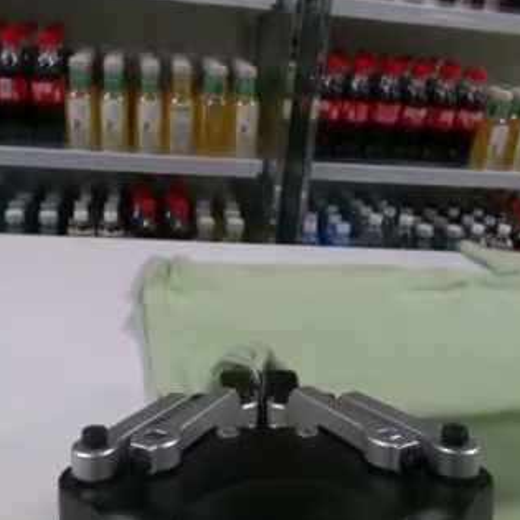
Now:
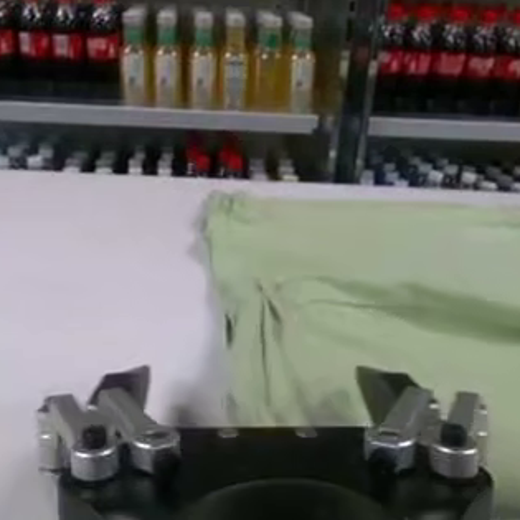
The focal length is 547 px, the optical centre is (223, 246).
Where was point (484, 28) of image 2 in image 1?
[417, 80]
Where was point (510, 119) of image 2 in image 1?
[443, 165]
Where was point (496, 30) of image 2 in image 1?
[428, 82]
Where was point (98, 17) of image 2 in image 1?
[43, 61]
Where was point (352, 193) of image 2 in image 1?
[290, 255]
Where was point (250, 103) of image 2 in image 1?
[196, 147]
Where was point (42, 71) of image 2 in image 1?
out of view
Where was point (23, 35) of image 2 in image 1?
out of view
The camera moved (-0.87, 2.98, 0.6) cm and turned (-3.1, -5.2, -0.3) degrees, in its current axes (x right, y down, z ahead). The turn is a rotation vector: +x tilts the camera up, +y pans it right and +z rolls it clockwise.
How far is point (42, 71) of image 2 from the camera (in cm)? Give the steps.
Same point in image 1: out of view, so can't triangulate
Depth by eye: about 117.2 cm
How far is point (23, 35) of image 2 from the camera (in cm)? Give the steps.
Same point in image 1: out of view, so can't triangulate
Depth by eye: about 113.5 cm
